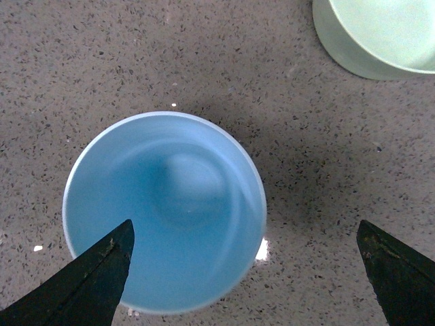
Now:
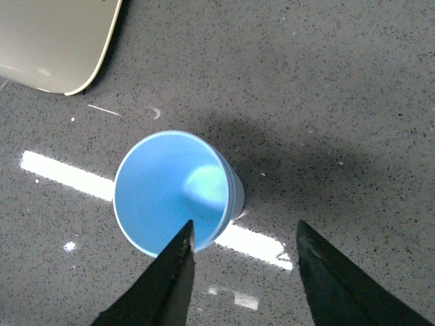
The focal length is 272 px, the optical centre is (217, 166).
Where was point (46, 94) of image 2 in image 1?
out of view
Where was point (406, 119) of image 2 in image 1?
[105, 56]
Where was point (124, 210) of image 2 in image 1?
moved
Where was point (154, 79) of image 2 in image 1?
out of view
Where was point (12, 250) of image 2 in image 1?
out of view
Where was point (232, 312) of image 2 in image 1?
out of view
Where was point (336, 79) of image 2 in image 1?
[17, 20]
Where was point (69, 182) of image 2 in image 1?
out of view
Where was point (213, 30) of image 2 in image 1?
out of view
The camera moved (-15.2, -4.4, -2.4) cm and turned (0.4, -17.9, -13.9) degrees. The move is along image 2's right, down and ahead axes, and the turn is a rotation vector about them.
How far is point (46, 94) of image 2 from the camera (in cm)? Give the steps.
In image 1: out of view, so can't triangulate
Depth by eye ≈ 32.5 cm
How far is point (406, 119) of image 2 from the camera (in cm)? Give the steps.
In image 1: (105, 56)
Lens distortion: small
Without the rotation = (105, 56) rotated by (-0.4, 17.9, 13.9) degrees = (222, 52)
Parallax in x = 222 - 406 = -184 px
Pixels from centre = 222 - 217 = 5 px
Depth = (focal length · move right - pixels from centre · move ahead) / parallax = (272 · (-15.2) - 5 · (-2.4)) / (-184) = (-4134.4 - (-12)) / (-184) = -4122.4 / (-184) = 22.4 cm
